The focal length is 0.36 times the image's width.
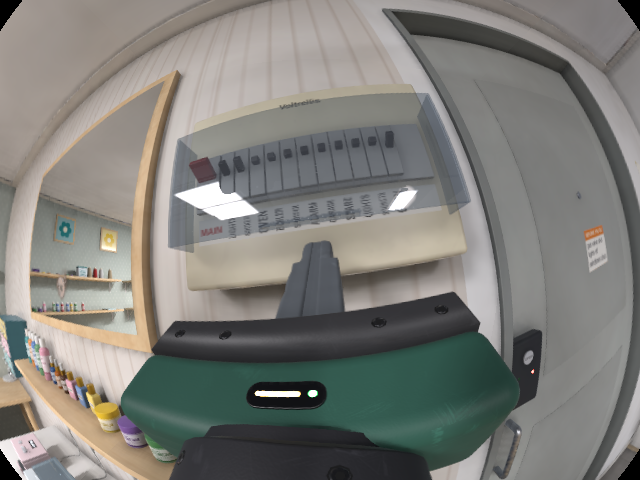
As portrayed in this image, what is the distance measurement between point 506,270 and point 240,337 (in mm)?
356

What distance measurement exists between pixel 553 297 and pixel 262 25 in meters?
0.967

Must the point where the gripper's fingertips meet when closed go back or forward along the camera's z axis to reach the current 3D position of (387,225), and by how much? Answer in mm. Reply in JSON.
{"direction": "forward", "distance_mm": 38}

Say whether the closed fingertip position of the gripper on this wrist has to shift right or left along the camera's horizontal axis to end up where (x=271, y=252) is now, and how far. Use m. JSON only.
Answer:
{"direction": "left", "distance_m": 0.049}

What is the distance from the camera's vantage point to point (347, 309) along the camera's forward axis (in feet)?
0.929

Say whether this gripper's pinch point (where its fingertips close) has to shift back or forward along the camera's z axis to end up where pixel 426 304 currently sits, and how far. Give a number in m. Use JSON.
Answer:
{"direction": "back", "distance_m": 0.118}

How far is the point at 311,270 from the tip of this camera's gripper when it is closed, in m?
0.052

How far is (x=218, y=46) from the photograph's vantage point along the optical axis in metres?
0.413

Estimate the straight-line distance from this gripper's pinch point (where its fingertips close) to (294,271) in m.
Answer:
0.053

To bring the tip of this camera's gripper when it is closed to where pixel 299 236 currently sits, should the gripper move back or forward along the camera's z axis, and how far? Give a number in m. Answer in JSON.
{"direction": "forward", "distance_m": 0.044}

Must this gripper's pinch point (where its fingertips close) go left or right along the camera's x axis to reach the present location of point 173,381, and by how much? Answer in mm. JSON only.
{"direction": "left", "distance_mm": 41}

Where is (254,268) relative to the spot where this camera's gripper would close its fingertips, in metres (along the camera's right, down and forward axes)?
(-0.067, 0.017, 0.043)

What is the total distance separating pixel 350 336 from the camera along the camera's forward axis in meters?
0.062

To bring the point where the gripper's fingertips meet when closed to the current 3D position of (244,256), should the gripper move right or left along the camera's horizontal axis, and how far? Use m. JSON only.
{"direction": "left", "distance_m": 0.079}

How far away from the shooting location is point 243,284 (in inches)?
8.96

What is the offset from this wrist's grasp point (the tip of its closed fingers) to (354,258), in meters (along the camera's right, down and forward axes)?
(0.034, 0.005, 0.035)

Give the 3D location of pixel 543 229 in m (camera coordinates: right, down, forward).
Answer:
(0.482, -0.023, 0.330)

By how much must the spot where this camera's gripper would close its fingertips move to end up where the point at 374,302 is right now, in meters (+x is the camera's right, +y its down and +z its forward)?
(0.070, 0.067, 0.096)

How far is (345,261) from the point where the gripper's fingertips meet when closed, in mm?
44

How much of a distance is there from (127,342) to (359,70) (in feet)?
2.160
